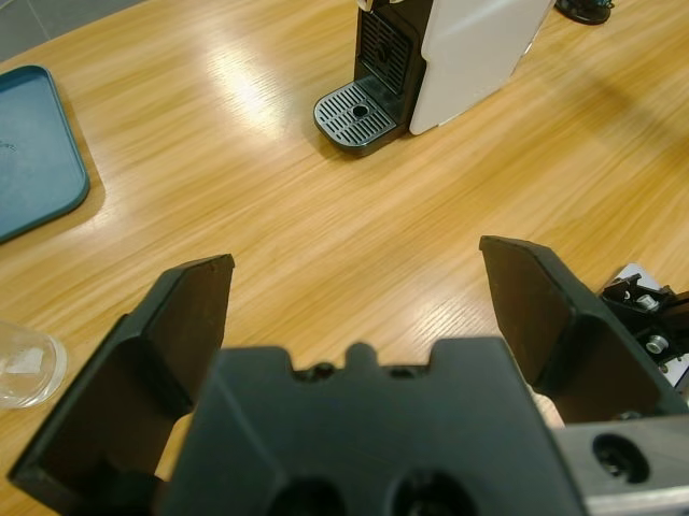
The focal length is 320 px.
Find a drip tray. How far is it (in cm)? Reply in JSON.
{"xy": [352, 120], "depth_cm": 36.9}
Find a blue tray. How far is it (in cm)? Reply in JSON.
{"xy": [44, 177], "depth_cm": 33.7}
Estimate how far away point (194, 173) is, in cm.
35.7
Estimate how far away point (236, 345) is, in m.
0.297
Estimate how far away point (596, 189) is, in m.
0.394
